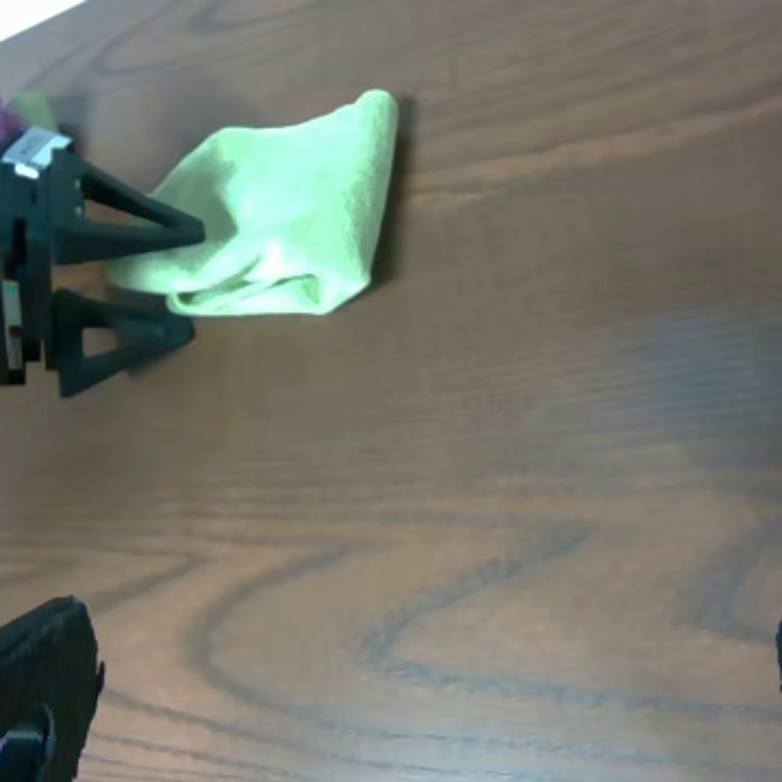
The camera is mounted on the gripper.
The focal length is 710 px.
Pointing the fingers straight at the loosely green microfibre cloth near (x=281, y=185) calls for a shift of 81 mm to the left and 10 mm up.
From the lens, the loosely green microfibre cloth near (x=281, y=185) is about 396 mm away.
